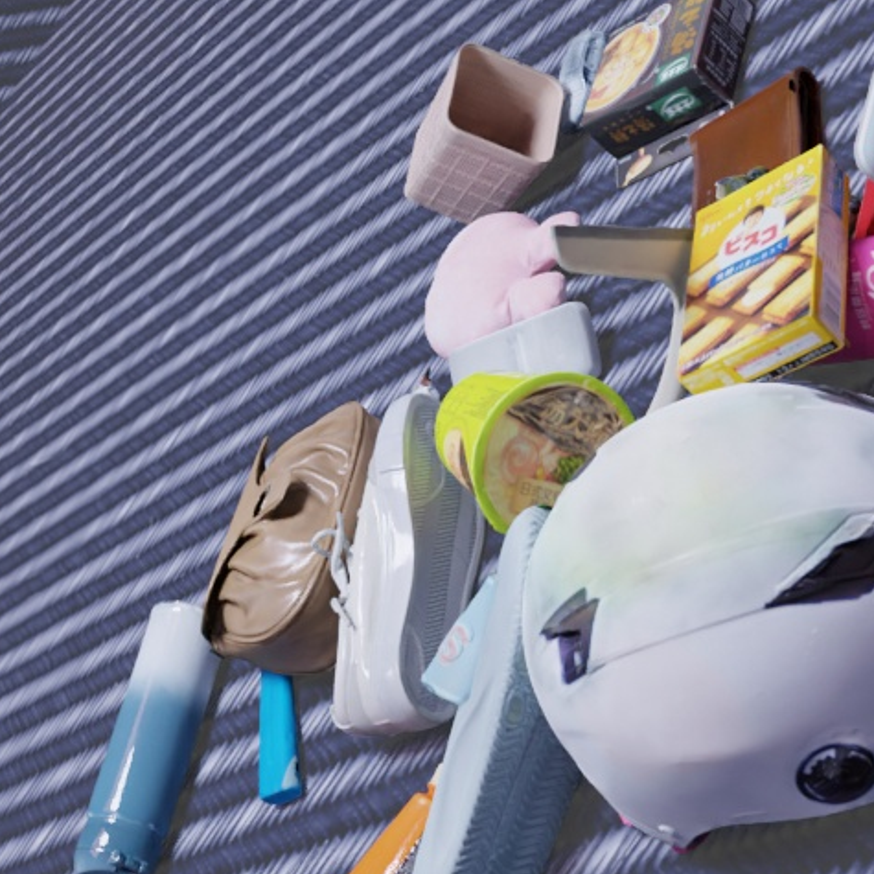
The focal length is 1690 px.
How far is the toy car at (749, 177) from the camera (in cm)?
101.8
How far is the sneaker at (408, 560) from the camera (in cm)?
113.1
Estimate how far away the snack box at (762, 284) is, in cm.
91.0
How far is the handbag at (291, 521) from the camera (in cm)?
123.2
